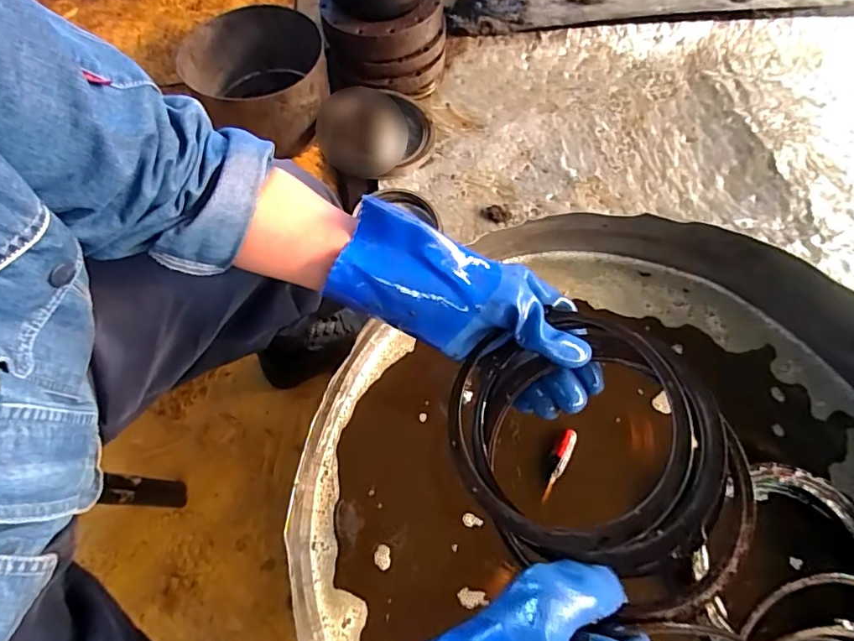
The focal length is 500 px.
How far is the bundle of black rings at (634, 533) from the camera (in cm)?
34.1
